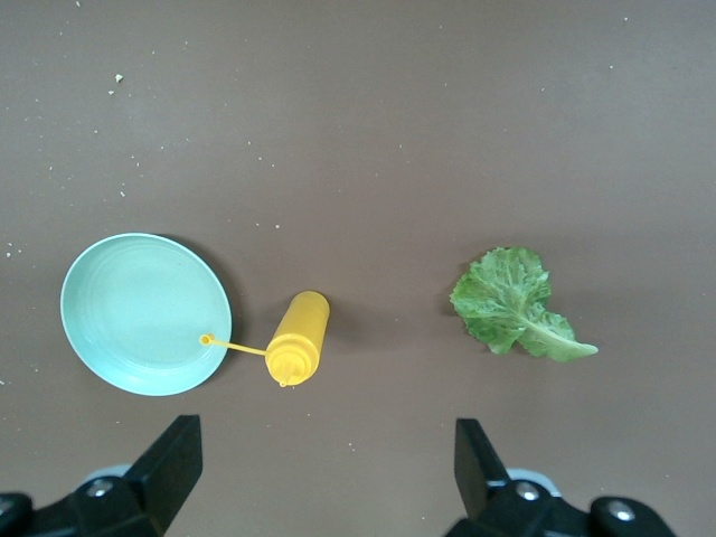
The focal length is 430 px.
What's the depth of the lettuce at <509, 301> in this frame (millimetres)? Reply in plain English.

Seen from the camera, the lettuce at <509, 301> lies at a depth of 489 millimetres.

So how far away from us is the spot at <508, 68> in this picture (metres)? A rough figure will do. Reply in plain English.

The spot at <508, 68> is at a depth of 0.45 metres.

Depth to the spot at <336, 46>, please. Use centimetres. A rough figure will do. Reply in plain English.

The distance between the lens and the spot at <336, 46> is 45 centimetres.

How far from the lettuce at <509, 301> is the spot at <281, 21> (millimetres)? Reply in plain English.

The vector from the spot at <281, 21> to the lettuce at <509, 301> has a length of 387 millimetres.

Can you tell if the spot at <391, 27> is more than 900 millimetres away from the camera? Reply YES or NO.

NO

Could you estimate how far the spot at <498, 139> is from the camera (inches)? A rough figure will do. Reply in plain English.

The z-distance from the camera to the spot at <498, 139> is 18 inches.

